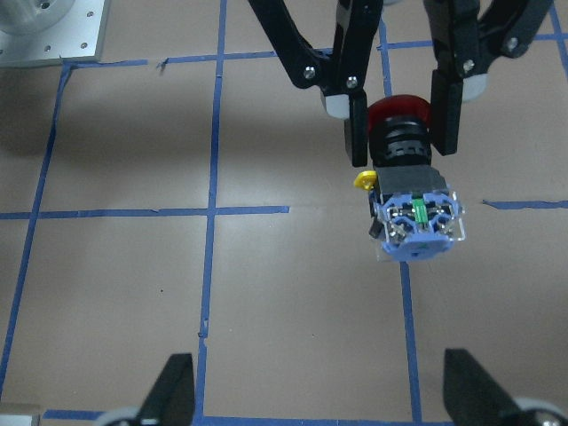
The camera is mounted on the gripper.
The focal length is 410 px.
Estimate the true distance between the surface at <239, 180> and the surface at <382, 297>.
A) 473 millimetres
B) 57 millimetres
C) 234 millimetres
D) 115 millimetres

C)

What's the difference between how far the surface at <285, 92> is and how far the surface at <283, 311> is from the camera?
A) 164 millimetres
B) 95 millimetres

B)

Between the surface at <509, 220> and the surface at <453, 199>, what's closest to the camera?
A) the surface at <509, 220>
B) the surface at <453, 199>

B)

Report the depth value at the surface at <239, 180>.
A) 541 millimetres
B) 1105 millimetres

A)

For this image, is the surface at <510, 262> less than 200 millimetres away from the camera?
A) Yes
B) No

B)

